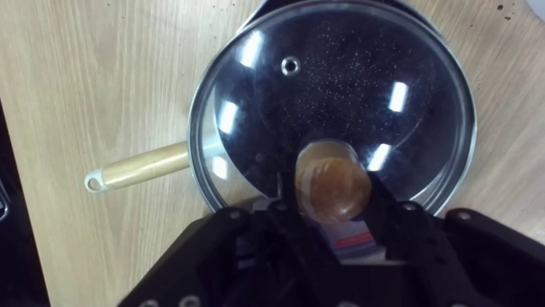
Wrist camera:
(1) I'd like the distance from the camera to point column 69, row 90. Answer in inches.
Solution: 14.4 inches
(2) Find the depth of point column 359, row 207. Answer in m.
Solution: 0.154 metres
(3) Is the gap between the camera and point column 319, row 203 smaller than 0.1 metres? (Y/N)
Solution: N
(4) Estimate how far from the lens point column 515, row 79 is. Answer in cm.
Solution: 23.2 centimetres
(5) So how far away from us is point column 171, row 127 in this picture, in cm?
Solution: 34.8 centimetres
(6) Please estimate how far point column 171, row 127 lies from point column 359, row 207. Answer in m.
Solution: 0.255 metres
